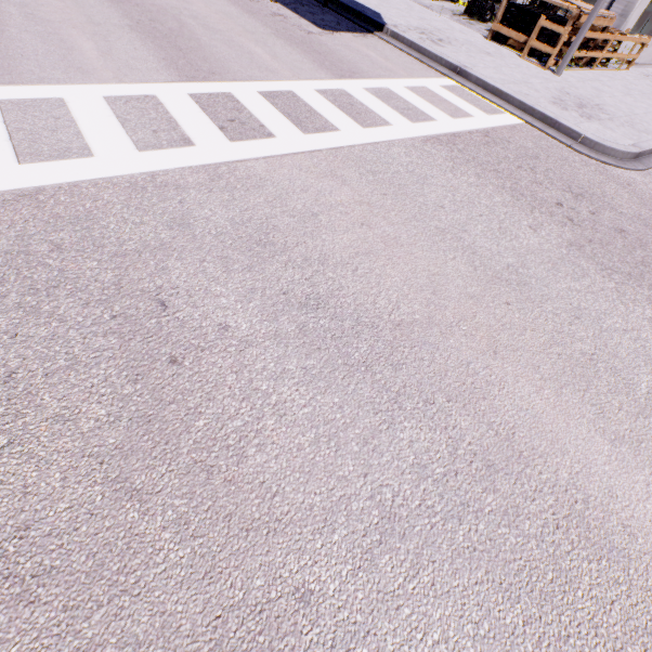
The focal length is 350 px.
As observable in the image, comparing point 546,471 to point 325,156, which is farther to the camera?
point 325,156

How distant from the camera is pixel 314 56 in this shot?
9249 millimetres

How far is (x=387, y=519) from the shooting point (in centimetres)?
260

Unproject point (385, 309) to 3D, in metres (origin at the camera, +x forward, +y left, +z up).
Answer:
(3.96, -0.68, 0.19)

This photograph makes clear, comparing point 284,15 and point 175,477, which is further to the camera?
point 284,15

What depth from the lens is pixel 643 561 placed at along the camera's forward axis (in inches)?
108

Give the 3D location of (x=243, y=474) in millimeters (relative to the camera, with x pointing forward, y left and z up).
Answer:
(2617, 627, -1127)

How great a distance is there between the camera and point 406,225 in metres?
5.10

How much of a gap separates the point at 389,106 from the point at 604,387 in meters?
7.27

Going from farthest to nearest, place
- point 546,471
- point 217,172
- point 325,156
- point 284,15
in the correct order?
point 284,15 → point 325,156 → point 217,172 → point 546,471

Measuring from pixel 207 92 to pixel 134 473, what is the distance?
22.8 ft

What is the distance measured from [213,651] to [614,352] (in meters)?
4.99

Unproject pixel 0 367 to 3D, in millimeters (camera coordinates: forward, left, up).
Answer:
(2787, 2597, -335)

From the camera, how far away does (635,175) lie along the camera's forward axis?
8.18 m

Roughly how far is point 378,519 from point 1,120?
6897 mm

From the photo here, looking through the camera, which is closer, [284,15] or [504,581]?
[504,581]

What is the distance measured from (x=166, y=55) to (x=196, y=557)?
363 inches

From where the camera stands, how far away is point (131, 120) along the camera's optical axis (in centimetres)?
551

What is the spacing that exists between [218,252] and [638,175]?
10033 mm

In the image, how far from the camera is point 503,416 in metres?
3.36

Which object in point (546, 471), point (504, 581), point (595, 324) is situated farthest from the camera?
point (595, 324)

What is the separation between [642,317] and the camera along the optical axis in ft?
15.6

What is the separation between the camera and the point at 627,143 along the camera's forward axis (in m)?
8.77
